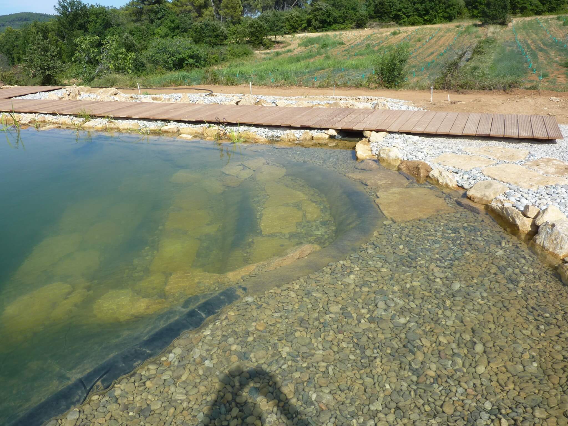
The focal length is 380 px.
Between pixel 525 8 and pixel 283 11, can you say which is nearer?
pixel 525 8

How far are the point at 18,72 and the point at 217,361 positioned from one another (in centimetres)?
1878

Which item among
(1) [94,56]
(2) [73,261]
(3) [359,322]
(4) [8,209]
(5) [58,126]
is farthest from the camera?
(1) [94,56]

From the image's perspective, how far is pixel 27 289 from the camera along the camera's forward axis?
302 cm

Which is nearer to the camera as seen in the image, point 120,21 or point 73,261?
point 73,261

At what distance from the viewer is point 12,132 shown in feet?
25.3

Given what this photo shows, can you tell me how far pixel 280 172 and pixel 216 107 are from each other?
149 inches

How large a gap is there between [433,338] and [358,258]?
0.92 metres

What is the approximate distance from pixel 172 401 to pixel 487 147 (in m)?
5.00

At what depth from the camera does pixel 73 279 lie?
312cm

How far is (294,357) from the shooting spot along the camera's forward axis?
2.17m

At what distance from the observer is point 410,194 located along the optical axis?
4133mm

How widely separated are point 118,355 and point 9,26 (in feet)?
137

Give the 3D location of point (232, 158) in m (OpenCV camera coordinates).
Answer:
(-0.76, -0.81, 5.71)

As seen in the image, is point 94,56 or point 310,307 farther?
point 94,56

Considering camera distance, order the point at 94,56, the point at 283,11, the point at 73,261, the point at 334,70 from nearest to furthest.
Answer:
the point at 73,261, the point at 334,70, the point at 94,56, the point at 283,11

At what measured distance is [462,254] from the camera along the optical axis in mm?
3057

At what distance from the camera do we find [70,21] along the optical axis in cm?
2700

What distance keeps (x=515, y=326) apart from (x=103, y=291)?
2.86 m

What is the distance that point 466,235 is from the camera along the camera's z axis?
3.33m

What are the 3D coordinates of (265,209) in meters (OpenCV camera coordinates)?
(-0.20, -0.03, 4.09)

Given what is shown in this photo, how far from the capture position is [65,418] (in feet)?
6.17

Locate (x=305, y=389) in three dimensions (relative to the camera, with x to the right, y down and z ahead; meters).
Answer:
(0.11, 0.91, 1.97)
